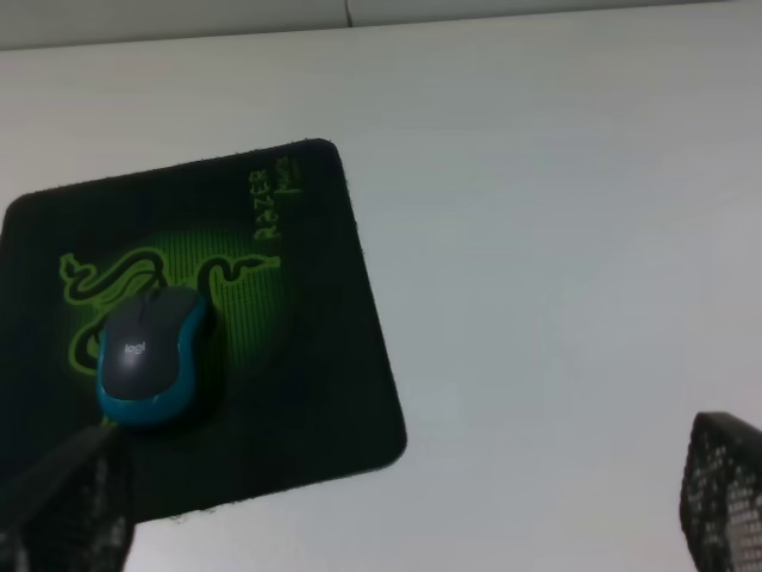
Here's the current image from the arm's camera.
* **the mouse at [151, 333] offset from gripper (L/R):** Left: 13.0 cm.
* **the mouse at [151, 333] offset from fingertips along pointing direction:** 26.5 cm.
